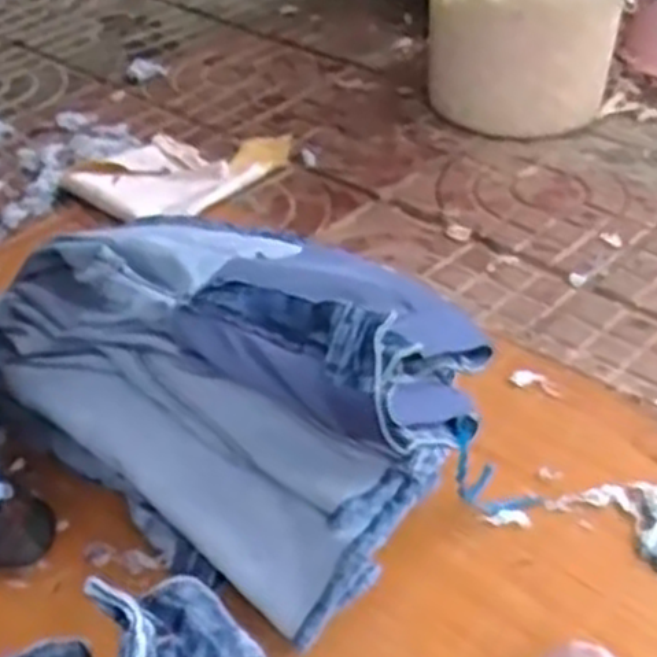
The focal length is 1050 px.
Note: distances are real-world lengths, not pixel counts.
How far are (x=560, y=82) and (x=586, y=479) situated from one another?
0.78 meters

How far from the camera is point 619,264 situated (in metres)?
1.33

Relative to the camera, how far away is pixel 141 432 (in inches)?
37.21

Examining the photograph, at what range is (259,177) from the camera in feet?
5.14

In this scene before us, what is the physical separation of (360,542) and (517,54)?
3.107 ft

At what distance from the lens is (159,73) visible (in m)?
1.98

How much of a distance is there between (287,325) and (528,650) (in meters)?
0.32

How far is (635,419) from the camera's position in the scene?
108.2cm

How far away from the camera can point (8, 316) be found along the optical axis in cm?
105.6

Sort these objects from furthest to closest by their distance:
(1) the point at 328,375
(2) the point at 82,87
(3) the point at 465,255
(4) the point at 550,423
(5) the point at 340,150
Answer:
(2) the point at 82,87
(5) the point at 340,150
(3) the point at 465,255
(4) the point at 550,423
(1) the point at 328,375

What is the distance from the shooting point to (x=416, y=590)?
91.2 centimetres

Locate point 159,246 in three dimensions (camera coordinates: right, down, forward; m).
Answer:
(-0.163, -0.079, 1.010)

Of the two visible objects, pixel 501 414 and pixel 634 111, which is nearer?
pixel 501 414

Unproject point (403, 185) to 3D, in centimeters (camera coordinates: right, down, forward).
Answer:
(11.0, -20.9, 154.2)

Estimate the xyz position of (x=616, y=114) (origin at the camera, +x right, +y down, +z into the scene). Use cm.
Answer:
(46.3, -34.5, 170.9)

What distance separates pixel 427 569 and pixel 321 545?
0.12m

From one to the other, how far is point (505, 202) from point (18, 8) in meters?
1.55

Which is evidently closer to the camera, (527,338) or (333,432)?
(333,432)

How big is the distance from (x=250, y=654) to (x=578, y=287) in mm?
983

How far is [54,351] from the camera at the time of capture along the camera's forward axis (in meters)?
1.03

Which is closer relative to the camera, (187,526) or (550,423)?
(187,526)

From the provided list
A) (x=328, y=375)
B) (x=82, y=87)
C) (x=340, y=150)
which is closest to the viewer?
(x=328, y=375)

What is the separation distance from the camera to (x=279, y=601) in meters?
0.86
